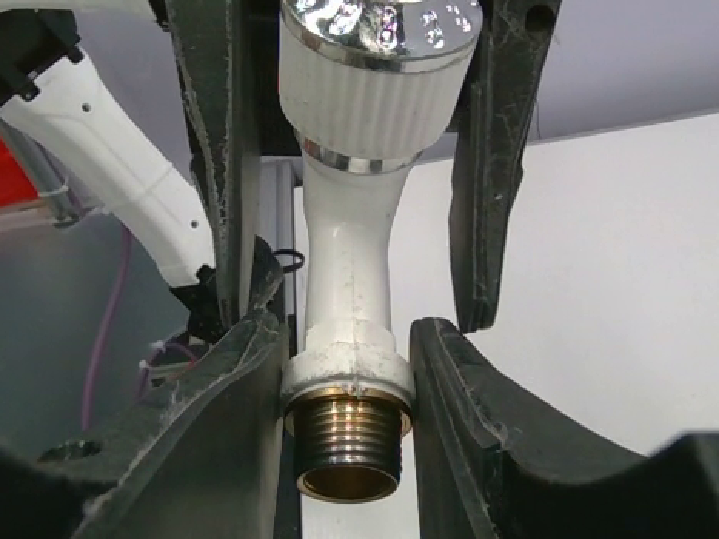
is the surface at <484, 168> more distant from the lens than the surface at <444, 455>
yes

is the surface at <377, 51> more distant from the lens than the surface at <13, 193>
no

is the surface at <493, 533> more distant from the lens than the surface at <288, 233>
no

